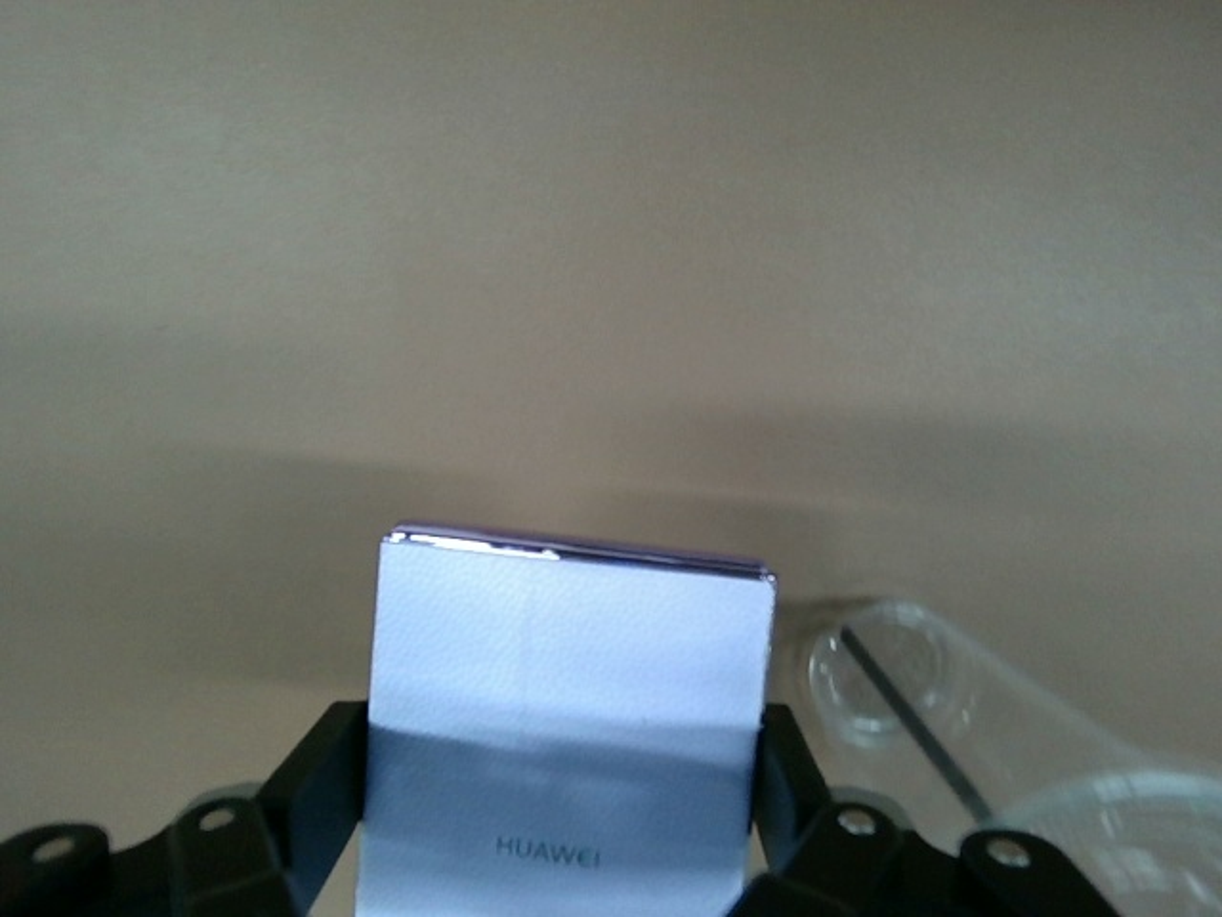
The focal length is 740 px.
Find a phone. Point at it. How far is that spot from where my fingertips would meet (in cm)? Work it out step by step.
Where the fingertips would meet: at (567, 730), depth ≈ 16.4 cm
Phone: at (566, 688), depth ≈ 13.4 cm
Ahead = object depth - fingertip depth = 13.4 - 16.4 = -3.0 cm
Right of the fingertips ≈ 0.2 cm
Down from the fingertips ≈ -1.8 cm
Straight-line distance = √(ahead² + right² + down²) = √((-3.0)² + 0.2² + (-1.8)²) = 3.5 cm
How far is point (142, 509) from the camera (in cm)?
27.8
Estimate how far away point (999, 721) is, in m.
0.307
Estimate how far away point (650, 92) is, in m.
0.254
